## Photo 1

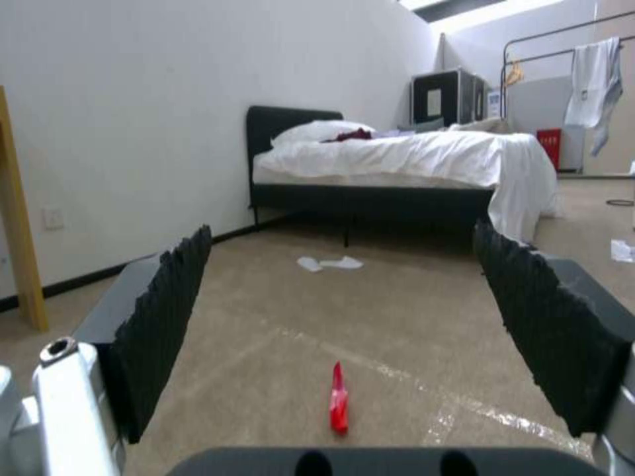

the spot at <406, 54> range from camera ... 4.9 m
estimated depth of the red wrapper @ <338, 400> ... 0.9 m
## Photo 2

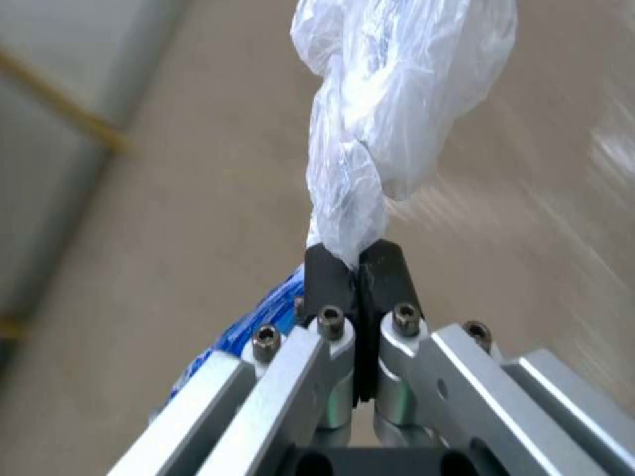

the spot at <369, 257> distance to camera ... 0.1 m
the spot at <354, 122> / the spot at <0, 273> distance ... 2.0 m
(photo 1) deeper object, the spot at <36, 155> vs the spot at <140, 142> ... the spot at <140, 142>
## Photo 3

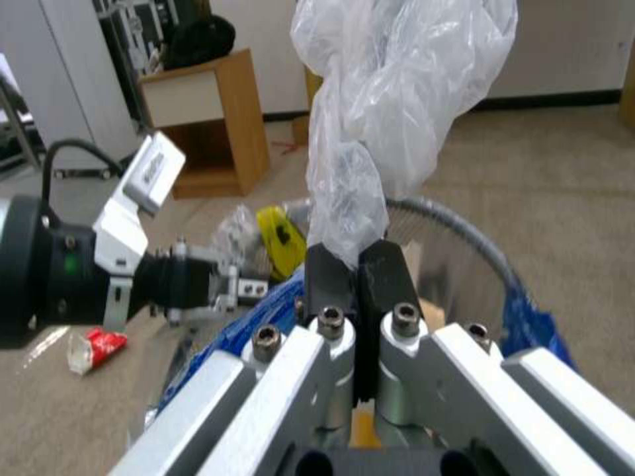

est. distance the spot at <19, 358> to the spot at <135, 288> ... 1.1 m
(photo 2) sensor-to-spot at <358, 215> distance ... 0.1 m
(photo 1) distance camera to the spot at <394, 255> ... 2.0 m
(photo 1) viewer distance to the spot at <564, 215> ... 2.6 m
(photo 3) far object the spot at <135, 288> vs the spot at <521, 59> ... the spot at <521, 59>
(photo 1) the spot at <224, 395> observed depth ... 1.0 m
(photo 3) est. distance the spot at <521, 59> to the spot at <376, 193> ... 1.9 m
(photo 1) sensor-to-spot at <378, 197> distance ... 2.1 m
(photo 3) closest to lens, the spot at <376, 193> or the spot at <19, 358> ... the spot at <376, 193>
